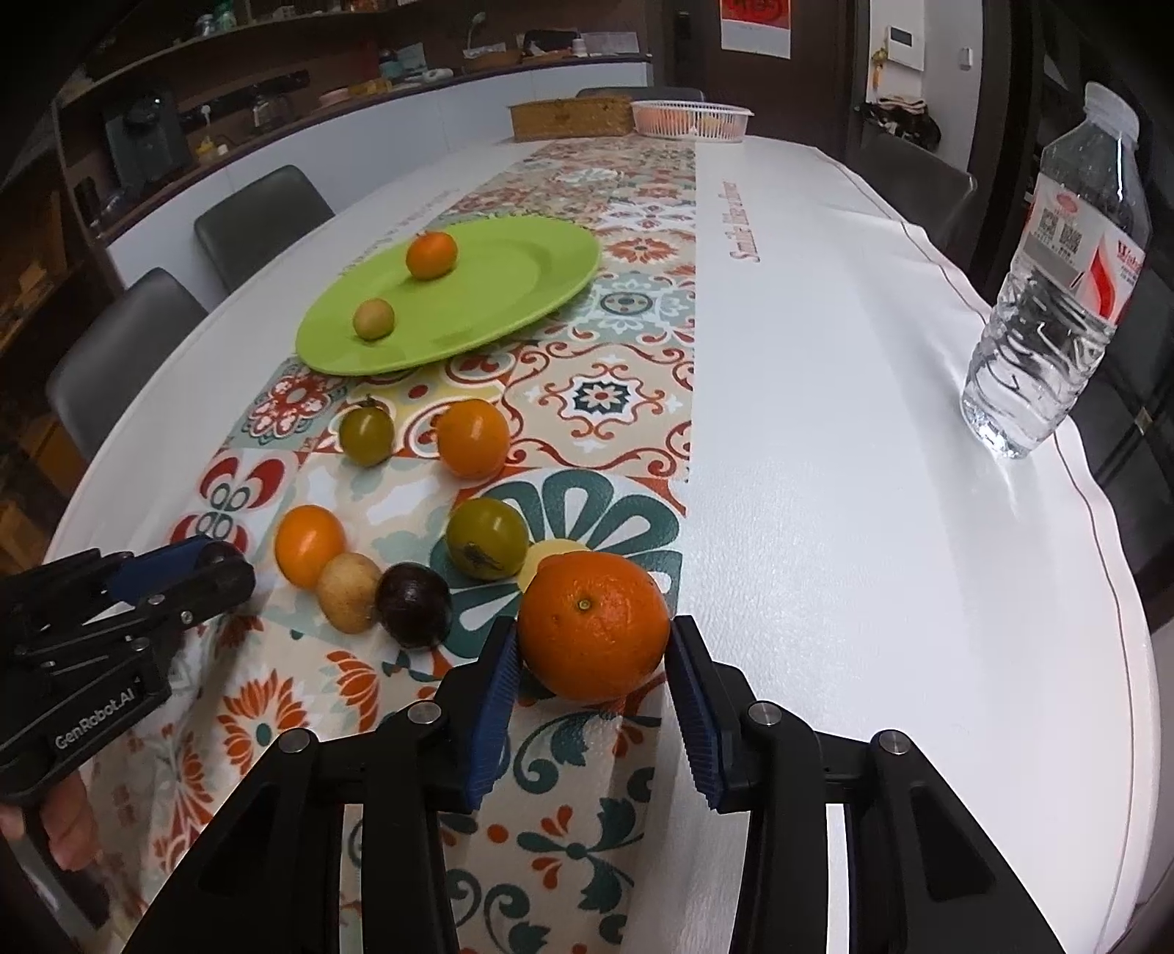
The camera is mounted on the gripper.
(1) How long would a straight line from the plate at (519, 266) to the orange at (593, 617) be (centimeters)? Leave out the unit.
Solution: 27.8
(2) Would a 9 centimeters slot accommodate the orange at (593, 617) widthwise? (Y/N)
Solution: Y
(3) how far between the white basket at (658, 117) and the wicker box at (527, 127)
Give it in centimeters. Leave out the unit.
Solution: 28.7
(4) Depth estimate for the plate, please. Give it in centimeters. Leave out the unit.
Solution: 29.2
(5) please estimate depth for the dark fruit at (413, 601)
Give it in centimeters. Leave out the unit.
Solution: 13.2
